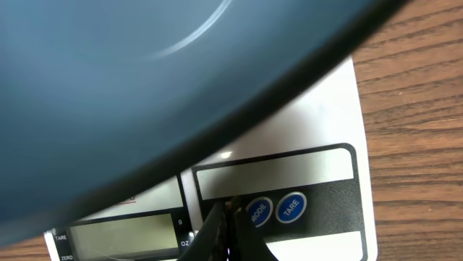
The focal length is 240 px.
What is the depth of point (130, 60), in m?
0.12
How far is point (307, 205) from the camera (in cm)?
10.0
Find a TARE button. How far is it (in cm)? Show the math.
Pixel: (291, 205)
Endpoints: (278, 220), (303, 195)
Span in the image = √((303 - 278)² + (220 - 195)²) = 35 px
Actual span ≈ 1.5 cm
Depth = focal length × actual span / span in the image = 240 × 1.5 / 35 = 10.3 cm
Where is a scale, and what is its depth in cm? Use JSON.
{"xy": [293, 167], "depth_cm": 9.8}
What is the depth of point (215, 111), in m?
0.11
